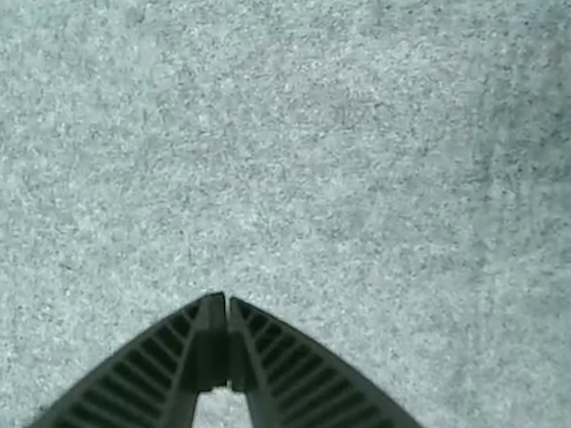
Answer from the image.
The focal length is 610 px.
### distance from camera to the point at (x=361, y=334), in centimeters?
29.0

### Now find how far the point at (x=89, y=153) is from the point at (x=328, y=407). (in centimeters)
23.9

### Of the point at (x=328, y=407) and the point at (x=562, y=184), is the latter farther from the camera?
yep

### distance from camera to the point at (x=379, y=196), in centimeters?
28.0

### How far is the point at (x=203, y=138) from the point at (x=324, y=4), in centimeters?
8.2

